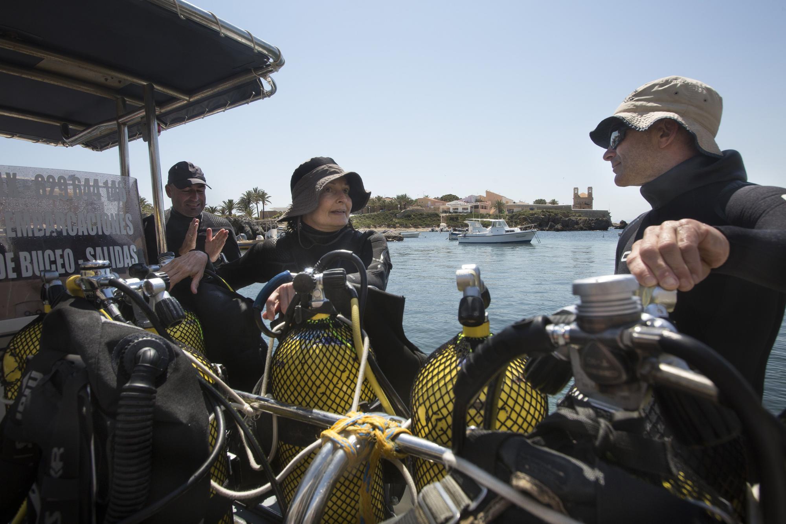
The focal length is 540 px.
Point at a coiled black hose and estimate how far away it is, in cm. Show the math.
Pixel: (133, 438)
Opposite edges: (122, 517), (146, 347)
Size in the image = sqrt((146 - 122)^2 + (517 - 347)^2) = 172 px
True size: about 33.1 cm
Distance from the camera = focal length * true size / size in the image = 540 * 33.1 / 172 = 103.9 cm
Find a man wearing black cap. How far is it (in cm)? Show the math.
Pixel: (212, 296)
Opposite edges: (171, 168), (248, 389)
Size in the image = sqrt((248 - 171)^2 + (389 - 168)^2) = 234 px
True size: about 94.9 cm
Distance from the camera = focal length * true size / size in the image = 540 * 94.9 / 234 = 219.0 cm
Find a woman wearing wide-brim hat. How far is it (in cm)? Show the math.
Pixel: (311, 244)
Opposite edges: (283, 216), (422, 362)
Size in the image = sqrt((422 - 283)^2 + (362 - 216)^2) = 202 px
True size: about 84.9 cm
Distance from the camera = focal length * true size / size in the image = 540 * 84.9 / 202 = 227.0 cm
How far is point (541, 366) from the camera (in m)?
0.894
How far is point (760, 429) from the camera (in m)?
0.686
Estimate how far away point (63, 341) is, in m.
1.181
